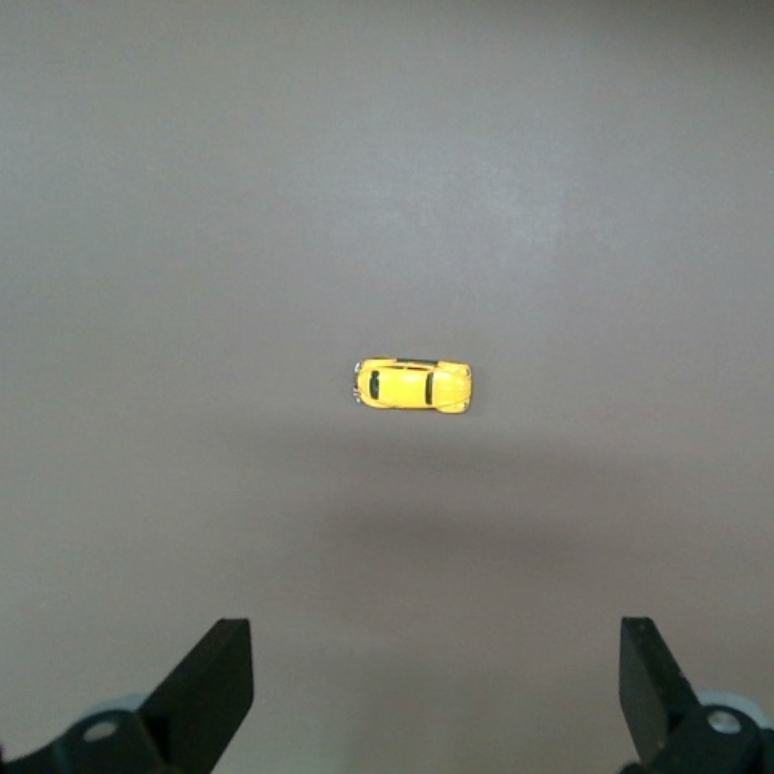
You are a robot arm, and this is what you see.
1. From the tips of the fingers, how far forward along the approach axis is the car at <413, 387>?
Only counting the approach direction, the car at <413, 387> is forward of the fingertip plane by 40.1 centimeters.
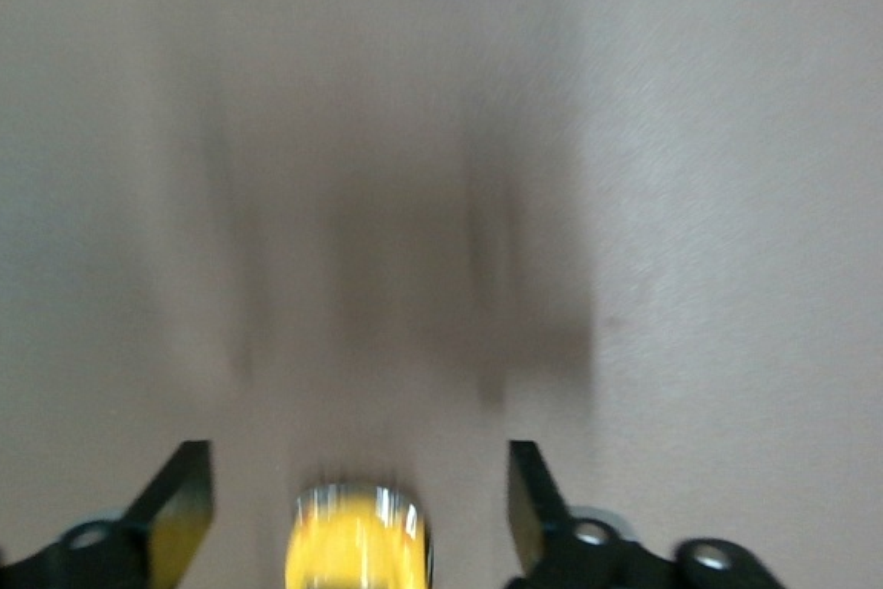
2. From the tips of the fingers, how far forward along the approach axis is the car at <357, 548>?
Only counting the approach direction, the car at <357, 548> is forward of the fingertip plane by 1.2 centimeters.
